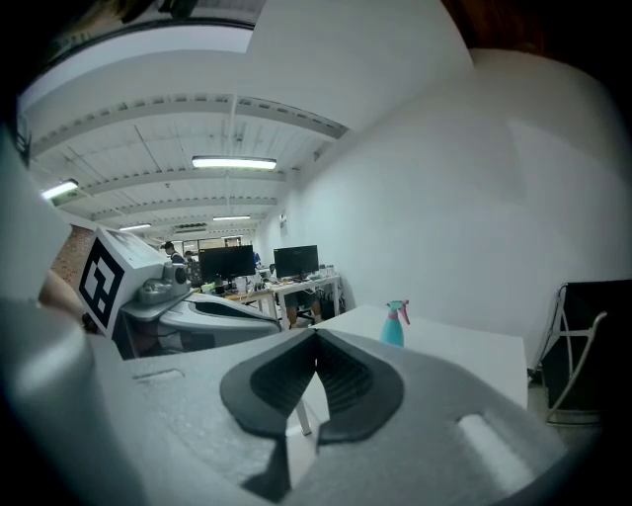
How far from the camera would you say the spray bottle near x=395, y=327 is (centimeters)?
Depth: 39.0 centimeters.
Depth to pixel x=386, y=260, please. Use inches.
I'd estimate 57.4 inches.
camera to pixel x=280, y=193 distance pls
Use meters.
That's 3.266 meters.
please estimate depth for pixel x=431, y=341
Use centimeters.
Pixel x=431, y=341 sits about 41.4 centimeters away.
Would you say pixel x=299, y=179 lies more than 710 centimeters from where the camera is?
No
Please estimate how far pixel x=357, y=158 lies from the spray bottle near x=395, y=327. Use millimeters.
Just about 1827 millimeters.
